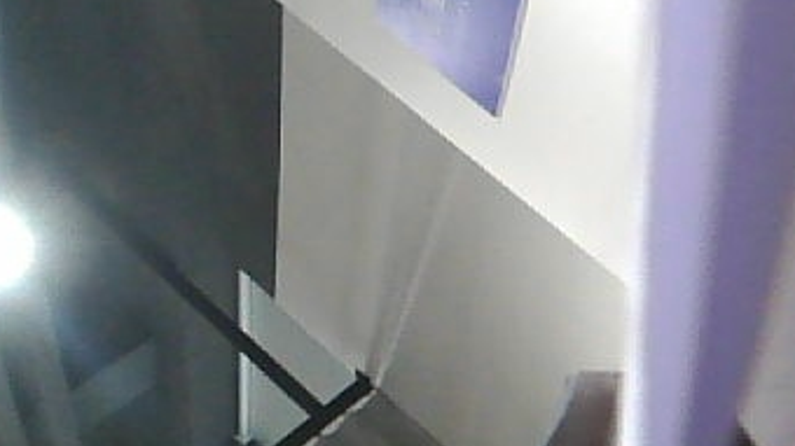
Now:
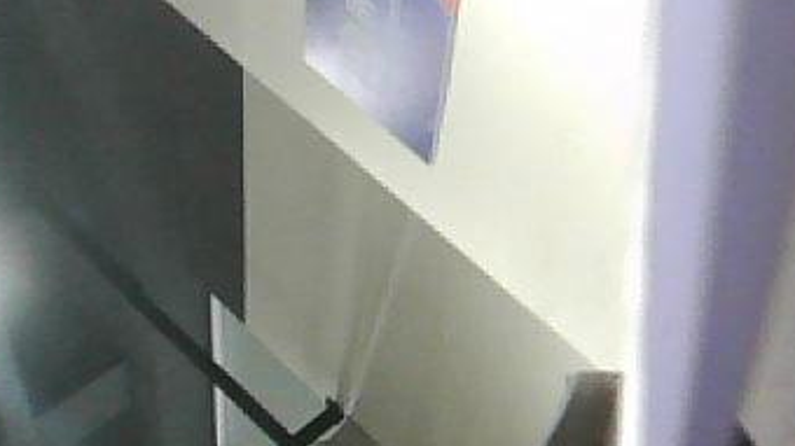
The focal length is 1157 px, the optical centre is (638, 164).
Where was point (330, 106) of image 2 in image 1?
[399, 64]
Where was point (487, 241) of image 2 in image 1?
[550, 190]
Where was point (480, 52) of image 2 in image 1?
[553, 6]
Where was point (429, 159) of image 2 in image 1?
[495, 112]
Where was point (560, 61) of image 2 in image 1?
[632, 12]
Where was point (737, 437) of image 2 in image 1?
on the gripper
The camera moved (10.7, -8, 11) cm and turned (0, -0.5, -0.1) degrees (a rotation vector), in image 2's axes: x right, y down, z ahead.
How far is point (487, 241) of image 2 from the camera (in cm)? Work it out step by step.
Match in image 1: (550, 190)
Lens distortion: small
Corrected for the turn = (550, 190) rotated by (0, 0.5, 0.1) degrees = (560, 190)
Shift in x = 560 - 487 = 73 px
Pixels from centre = 560 - 638 = -78 px
Depth = (focal length × move right - pixels from centre × move ahead) / shift = (1157 × 10.7 - (-78) × 11) / 73 = (12379.9 - (-858)) / 73 = 13237.9 / 73 = 181.3 cm
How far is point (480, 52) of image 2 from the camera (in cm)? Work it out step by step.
Match in image 1: (553, 6)
Lens distortion: small
Corrected for the turn = (553, 6) rotated by (0, 0.5, 0.1) degrees = (563, 6)
Shift in x = 563 - 480 = 83 px
Pixels from centre = 563 - 638 = -75 px
Depth = (focal length × move right - pixels from centre × move ahead) / shift = (1157 × 10.7 - (-75) × 11) / 83 = (12379.9 - (-825)) / 83 = 13204.9 / 83 = 159.1 cm
